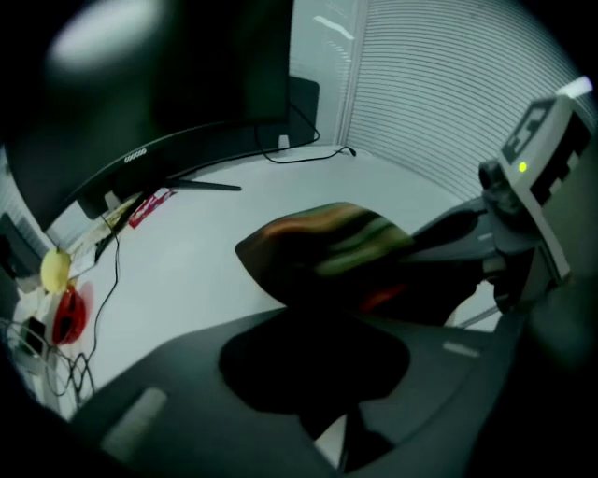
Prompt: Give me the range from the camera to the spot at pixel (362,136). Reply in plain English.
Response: Roughly 56.4 centimeters.

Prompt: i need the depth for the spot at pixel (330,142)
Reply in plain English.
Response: Maybe 62.0 centimeters.

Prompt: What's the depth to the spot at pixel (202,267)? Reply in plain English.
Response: About 12.2 centimeters from the camera.

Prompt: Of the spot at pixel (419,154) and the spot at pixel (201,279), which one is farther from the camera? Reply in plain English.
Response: I'd go with the spot at pixel (419,154).

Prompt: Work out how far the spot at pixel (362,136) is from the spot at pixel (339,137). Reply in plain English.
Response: approx 11.2 centimeters

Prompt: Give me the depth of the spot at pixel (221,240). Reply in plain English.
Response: That's 14.8 centimeters.

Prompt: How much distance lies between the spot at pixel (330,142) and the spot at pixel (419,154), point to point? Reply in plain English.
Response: My estimate is 41.1 centimeters.

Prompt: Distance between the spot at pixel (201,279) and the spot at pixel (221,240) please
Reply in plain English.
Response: I'd say 5.0 centimeters.

